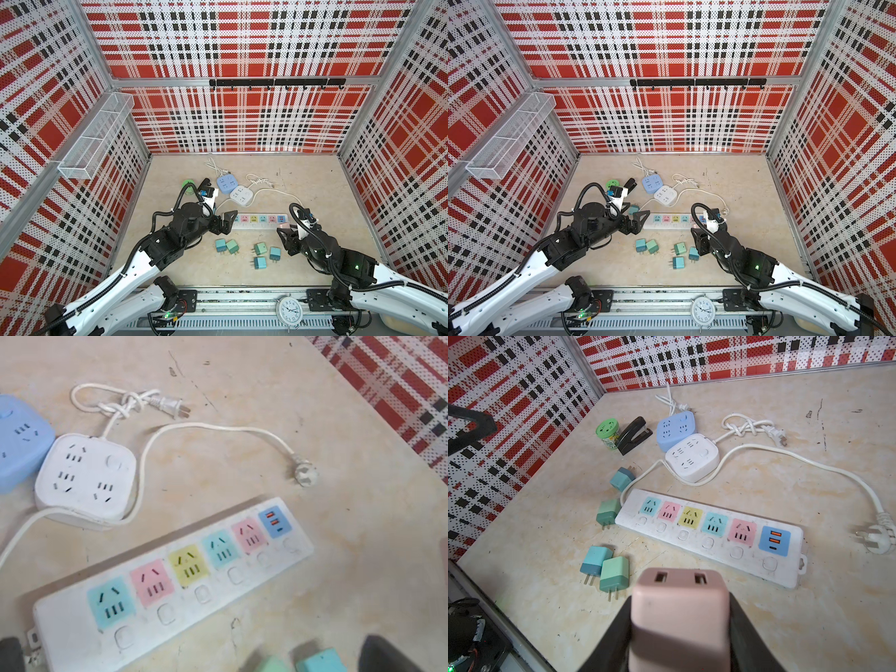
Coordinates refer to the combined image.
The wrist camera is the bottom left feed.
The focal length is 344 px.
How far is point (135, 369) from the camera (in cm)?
54.8
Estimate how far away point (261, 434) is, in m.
0.55
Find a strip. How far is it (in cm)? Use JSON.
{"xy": [65, 636], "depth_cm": 28.5}
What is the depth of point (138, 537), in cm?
38.7
